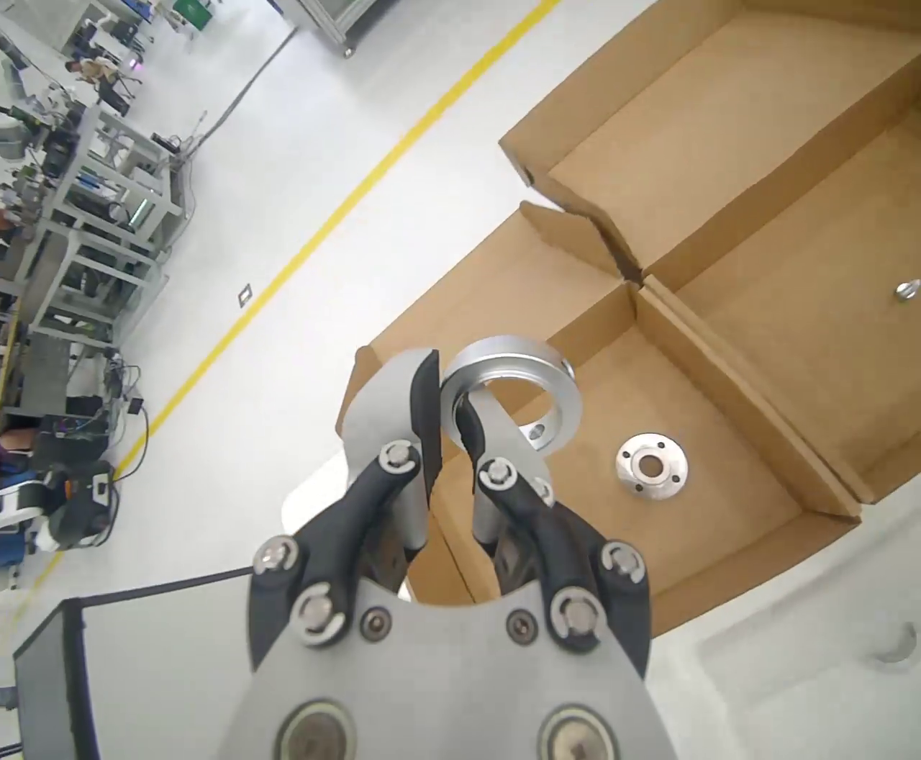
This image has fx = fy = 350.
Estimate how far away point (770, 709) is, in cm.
22.2
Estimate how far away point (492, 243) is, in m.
0.498
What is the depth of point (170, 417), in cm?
230.5
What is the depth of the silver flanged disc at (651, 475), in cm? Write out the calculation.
Actual span ~ 5.6 cm
Edge pixels: (651, 433), (651, 499)
Span in the image = 499 - 433 = 66 px
Depth = focal length * actual span / span in the image = 350 * 5.6 / 66 = 29.7 cm
